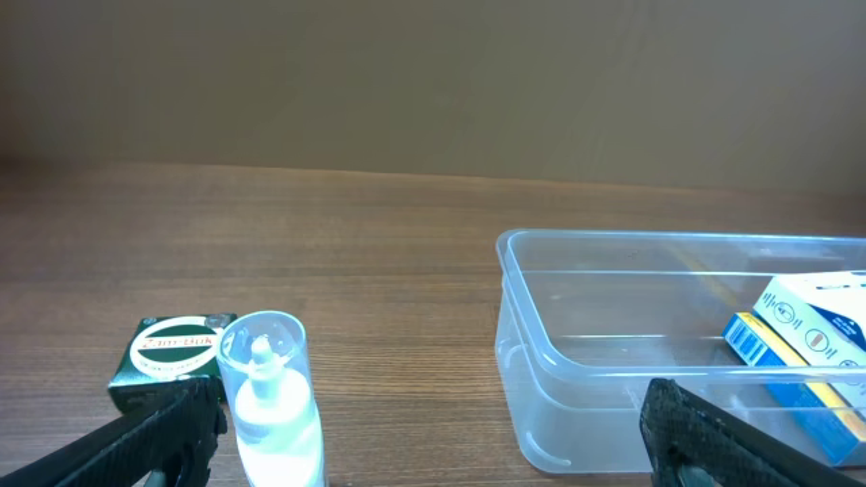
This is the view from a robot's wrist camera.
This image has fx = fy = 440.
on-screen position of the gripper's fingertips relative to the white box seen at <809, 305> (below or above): below
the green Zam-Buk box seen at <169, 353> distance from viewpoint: 28.1 centimeters
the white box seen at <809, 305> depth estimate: 30.2 centimeters
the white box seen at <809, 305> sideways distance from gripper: 26.1 centimeters right
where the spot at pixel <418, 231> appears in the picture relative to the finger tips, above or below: above
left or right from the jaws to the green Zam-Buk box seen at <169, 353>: left
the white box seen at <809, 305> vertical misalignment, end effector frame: 9.8 centimeters down
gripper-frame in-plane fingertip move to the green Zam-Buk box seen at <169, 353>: 17.0 centimeters left, then 11.4 centimeters down
